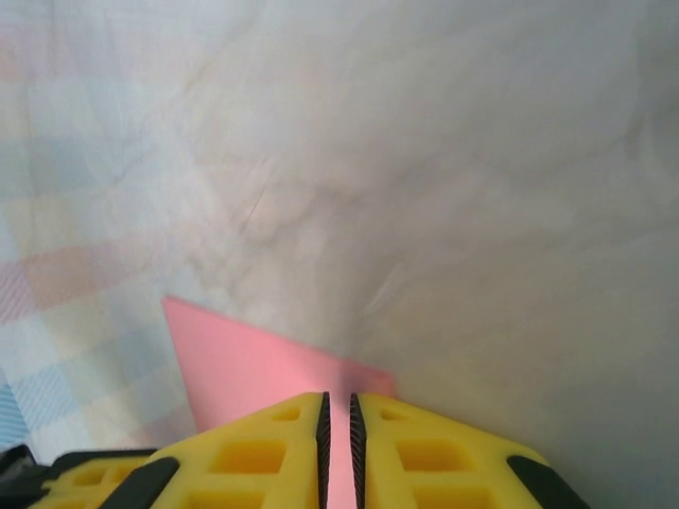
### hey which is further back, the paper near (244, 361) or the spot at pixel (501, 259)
paper near (244, 361)

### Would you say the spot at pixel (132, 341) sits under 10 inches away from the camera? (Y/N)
Y

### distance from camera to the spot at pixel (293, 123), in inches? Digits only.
3.2

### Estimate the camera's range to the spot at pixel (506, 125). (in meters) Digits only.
0.056

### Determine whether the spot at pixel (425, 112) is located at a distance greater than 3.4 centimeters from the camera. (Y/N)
Y

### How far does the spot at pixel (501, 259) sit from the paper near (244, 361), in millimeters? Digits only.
84

